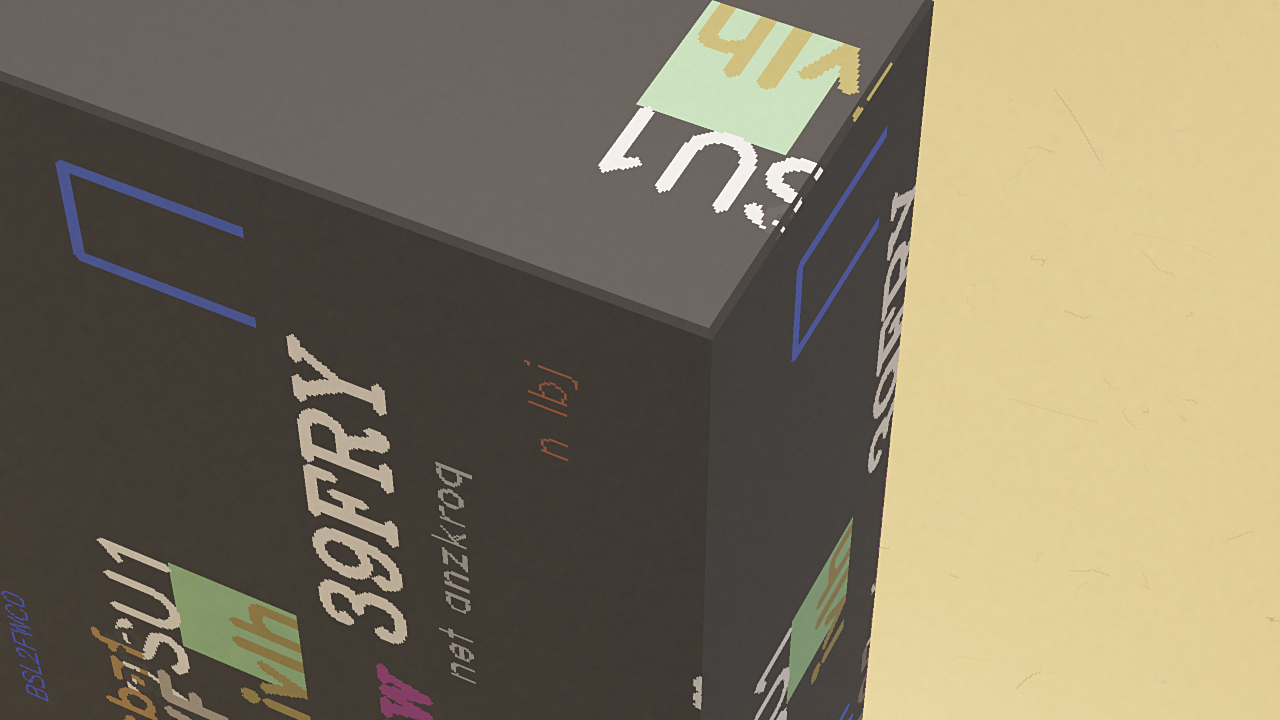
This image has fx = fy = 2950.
Given the point at [841, 249] and the point at [831, 627], return the one closer to the camera. -> The point at [841, 249] sits closer.
the depth at the point at [33, 10]? No need to be exact. -> The depth is 36 centimetres.
What's the spatial distance between the point at [33, 10] and the point at [841, 249]? No need to be exact. -> Approximately 10 centimetres.
depth of the point at [929, 146] relative to the point at [60, 151], how much more
No need to be exact. -> Roughly 30 centimetres farther from the camera.
Straight-line distance, the point at [201, 617] to the point at [831, 627]? No need to be exact. -> 9 centimetres or so.
What's the range from the camera to the point at [53, 305]? No need to be exact. -> It's 38 centimetres away.
Quick sanity check: the point at [201, 617] more than 60 centimetres out from the camera? -> No
